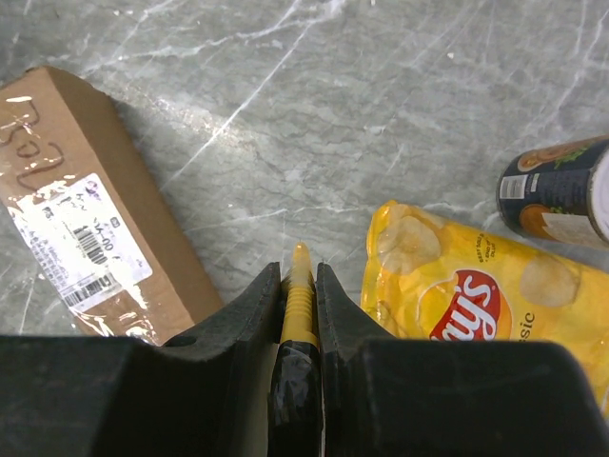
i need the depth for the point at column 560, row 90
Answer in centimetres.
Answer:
Its depth is about 30.5 centimetres.
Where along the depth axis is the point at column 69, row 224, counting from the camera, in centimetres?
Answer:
Around 24.1 centimetres.
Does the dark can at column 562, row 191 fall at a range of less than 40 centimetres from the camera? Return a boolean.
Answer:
true
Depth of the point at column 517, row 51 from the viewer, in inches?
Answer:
Estimated at 11.9 inches.
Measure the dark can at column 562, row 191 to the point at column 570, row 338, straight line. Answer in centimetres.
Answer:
That's roughly 14.3 centimetres.
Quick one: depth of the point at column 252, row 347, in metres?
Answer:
The camera is 0.074 metres from the point at column 252, row 347.
